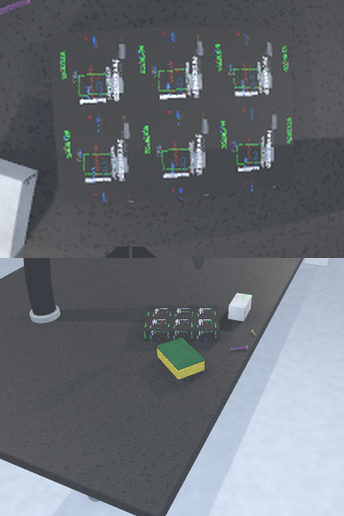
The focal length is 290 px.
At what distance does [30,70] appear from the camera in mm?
248

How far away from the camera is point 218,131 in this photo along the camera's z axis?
24.2cm

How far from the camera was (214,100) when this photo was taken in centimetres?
24.0

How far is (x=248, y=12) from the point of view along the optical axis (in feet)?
0.904

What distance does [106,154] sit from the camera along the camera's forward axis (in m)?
0.230

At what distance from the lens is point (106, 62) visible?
226mm

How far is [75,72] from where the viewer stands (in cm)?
22.3

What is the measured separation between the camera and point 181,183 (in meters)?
0.241

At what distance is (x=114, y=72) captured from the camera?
0.227 meters
